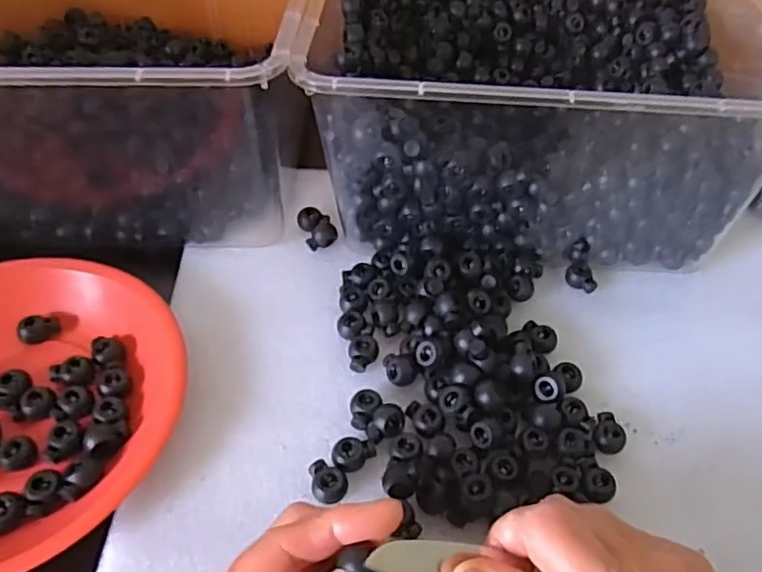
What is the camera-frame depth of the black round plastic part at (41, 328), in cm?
38.9
